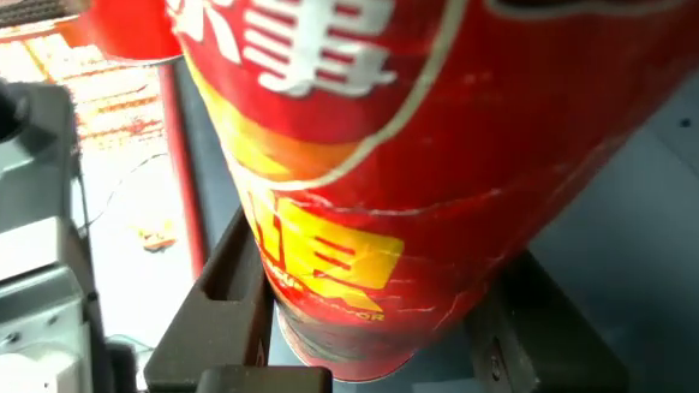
In camera coordinates, point (369, 391) has a depth of 19 cm.
In camera coordinates, point (435, 374) has a depth of 20 cm.
In camera coordinates, point (48, 188) has a depth of 39 cm.
In camera coordinates, point (695, 293) has a depth of 22 cm.
